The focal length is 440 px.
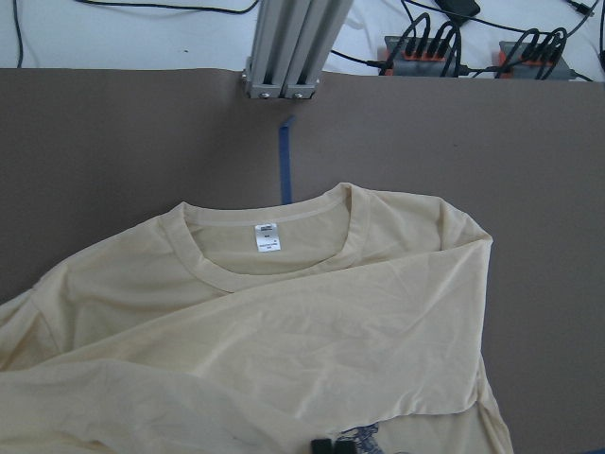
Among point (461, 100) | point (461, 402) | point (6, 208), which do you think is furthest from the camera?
point (461, 100)

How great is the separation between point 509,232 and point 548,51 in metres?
0.292

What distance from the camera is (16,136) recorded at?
37.9cm

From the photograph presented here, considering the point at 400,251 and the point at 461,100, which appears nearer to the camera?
the point at 400,251

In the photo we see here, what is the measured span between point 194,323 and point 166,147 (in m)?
0.161

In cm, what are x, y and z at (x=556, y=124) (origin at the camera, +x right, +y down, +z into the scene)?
(28.9, -12.0, 50.1)

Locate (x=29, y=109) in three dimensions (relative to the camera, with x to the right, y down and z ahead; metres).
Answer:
(-0.241, -0.106, 0.386)

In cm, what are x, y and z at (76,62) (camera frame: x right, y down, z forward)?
(-26.5, -19.4, 51.2)

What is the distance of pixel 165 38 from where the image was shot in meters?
0.543

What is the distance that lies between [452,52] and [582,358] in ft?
1.231

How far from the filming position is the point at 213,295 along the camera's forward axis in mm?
385

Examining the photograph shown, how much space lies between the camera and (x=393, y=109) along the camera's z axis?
461 millimetres

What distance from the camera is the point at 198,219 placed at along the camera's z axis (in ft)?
1.299

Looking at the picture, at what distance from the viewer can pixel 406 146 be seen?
1.494 ft

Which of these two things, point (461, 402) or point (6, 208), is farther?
point (461, 402)

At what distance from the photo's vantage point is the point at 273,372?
38.2 cm

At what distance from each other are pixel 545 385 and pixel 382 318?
180 millimetres

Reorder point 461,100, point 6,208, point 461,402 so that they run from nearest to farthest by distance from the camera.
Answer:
point 6,208 < point 461,402 < point 461,100

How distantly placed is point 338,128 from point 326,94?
38 mm

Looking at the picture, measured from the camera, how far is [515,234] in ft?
1.510

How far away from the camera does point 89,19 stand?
1.729 ft

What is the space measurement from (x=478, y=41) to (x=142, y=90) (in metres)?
0.482

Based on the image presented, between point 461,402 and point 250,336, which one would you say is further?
point 461,402
